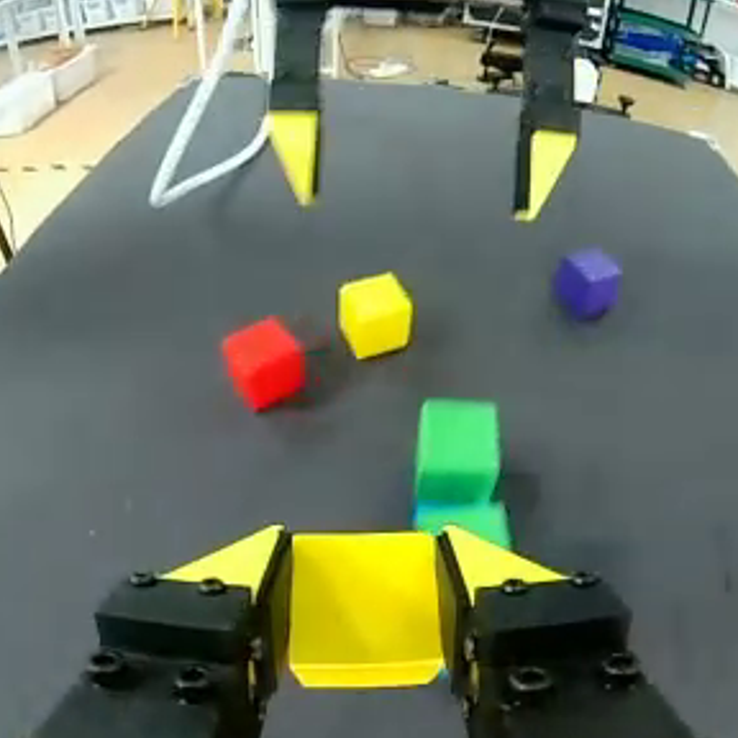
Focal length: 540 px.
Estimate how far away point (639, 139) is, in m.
0.54
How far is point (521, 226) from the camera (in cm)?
40.1
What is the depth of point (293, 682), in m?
0.18
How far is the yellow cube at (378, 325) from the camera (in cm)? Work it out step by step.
Real span ≈ 4.3 cm
Opposite edges: (366, 278), (385, 352)
Apparent span = √((385 − 366)² + (352 − 278)²) = 76 px
Depth = focal length × real span / apparent span = 540 × 4.3 / 76 = 30.6 cm
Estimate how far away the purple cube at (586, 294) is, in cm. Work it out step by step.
Real span ≈ 4.5 cm
Opposite edges: (586, 249), (586, 319)
Apparent span = 319 − 249 = 70 px
Depth = focal length × real span / apparent span = 540 × 4.5 / 70 = 34.7 cm
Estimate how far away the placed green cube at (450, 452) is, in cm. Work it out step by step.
Real span ≈ 3.0 cm
Opposite edges: (418, 452), (498, 452)
Apparent span = 498 − 418 = 80 px
Depth = focal length × real span / apparent span = 540 × 3.0 / 80 = 20.2 cm
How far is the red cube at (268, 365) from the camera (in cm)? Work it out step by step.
Real span ≈ 4.2 cm
Opposite edges: (248, 325), (285, 399)
Apparent span = √((285 − 248)² + (399 − 325)²) = 83 px
Depth = focal length × real span / apparent span = 540 × 4.2 / 83 = 27.3 cm
